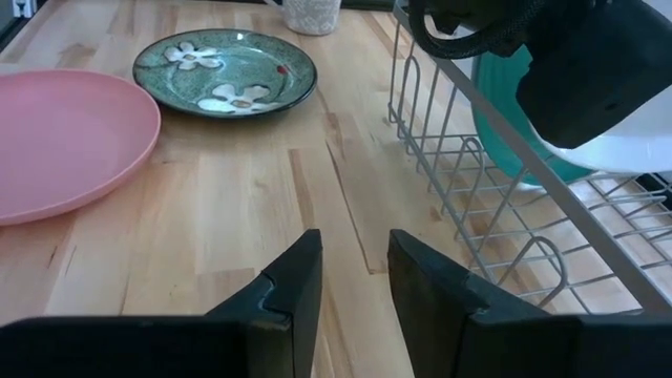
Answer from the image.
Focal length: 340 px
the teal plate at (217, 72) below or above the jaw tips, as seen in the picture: above
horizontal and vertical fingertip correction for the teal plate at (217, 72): left by 158 mm; up by 40 mm
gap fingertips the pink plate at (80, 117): 363 mm
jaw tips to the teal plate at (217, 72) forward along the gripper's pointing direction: 354 mm
